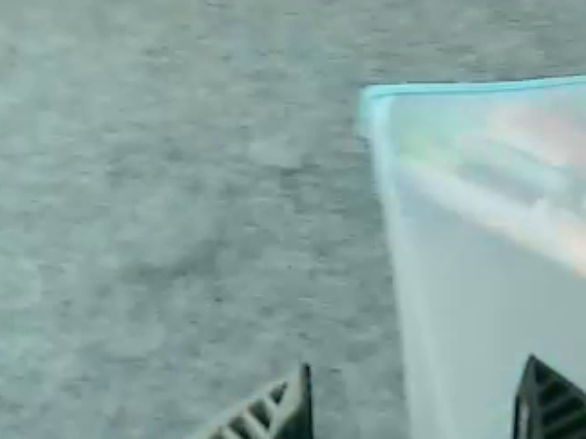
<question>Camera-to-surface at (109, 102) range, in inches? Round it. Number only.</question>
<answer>14</answer>
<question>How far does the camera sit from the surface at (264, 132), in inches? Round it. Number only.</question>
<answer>13</answer>
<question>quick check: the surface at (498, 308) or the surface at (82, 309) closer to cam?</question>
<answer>surface at (498, 308)</answer>
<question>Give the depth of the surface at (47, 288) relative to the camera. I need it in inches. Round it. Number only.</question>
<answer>11</answer>
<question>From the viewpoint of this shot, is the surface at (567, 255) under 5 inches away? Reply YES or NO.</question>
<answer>NO</answer>
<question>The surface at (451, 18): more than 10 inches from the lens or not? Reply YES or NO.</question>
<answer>YES</answer>
